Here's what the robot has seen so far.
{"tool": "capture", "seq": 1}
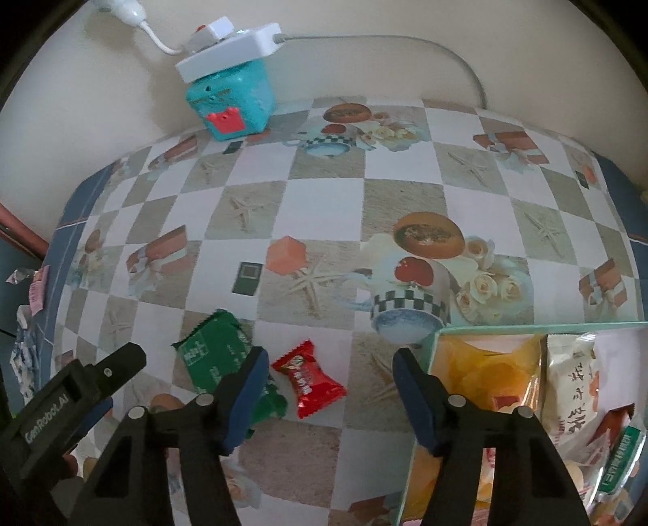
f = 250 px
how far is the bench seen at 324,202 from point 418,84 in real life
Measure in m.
0.212 m
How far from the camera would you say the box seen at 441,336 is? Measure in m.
0.116 m
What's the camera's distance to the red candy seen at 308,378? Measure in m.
0.129 m
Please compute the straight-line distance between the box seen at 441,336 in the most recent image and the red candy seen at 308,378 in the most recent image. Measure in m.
0.074 m
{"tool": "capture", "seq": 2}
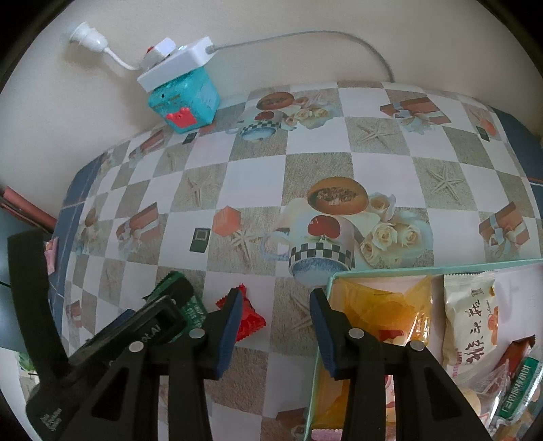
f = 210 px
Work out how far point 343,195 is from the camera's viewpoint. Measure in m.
0.174 m
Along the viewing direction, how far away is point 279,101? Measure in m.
0.242 m
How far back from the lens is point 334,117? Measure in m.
0.209 m
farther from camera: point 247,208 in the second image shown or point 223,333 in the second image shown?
point 247,208 in the second image shown
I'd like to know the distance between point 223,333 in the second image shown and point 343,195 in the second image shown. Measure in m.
0.148 m
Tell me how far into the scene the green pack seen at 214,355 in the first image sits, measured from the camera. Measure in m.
0.134 m
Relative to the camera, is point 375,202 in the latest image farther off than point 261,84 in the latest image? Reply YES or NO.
NO
